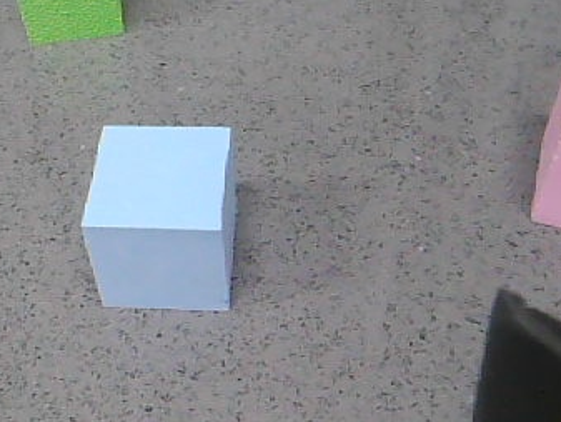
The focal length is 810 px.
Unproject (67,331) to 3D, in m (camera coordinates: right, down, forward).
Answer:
(-0.098, 0.055, 0.370)

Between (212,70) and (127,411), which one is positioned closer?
(127,411)

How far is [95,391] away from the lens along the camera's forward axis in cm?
35.0

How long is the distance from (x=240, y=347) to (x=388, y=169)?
131 mm

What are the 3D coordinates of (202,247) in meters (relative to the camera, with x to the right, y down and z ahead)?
(-0.033, 0.015, 0.340)

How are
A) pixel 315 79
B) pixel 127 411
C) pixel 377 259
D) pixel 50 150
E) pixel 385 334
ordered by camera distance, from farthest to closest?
pixel 315 79, pixel 50 150, pixel 377 259, pixel 385 334, pixel 127 411

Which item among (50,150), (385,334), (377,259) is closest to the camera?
(385,334)

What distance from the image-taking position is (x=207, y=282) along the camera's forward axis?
0.36 m

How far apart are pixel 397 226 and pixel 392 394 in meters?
0.09

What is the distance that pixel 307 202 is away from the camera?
0.42m

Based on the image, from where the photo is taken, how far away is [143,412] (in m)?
0.34

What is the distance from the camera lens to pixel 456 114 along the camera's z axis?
46.1 cm

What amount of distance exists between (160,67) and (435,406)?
25.9 centimetres

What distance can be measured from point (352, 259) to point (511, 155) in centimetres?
10.9

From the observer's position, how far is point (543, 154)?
16.27 inches

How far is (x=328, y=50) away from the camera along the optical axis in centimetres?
50.0

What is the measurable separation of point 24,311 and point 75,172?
9.0cm

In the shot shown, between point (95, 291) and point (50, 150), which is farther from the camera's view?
point (50, 150)

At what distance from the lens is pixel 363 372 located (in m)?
0.36

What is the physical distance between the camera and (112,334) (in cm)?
36.9

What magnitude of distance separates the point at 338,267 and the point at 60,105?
7.71 inches

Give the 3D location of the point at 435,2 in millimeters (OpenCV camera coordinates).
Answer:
(98, -133, 530)
